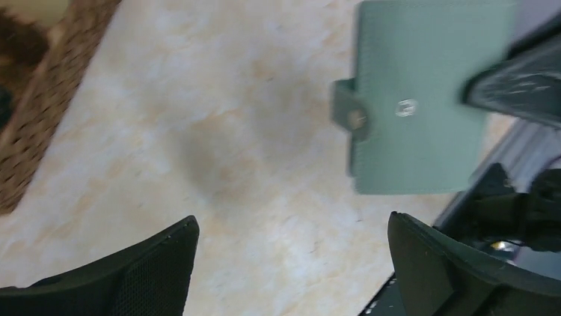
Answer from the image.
Q1. which direction does the card holder at pixel [430, 41] need to be dragged to reach the woven basket at pixel [22, 46], right or left?
A1. Left.

Q2. If the gripper travels 5 centimetres the way it's pointing, do its fingertips stop short of the point level with the woven basket at pixel [22, 46]?
A2. Yep.

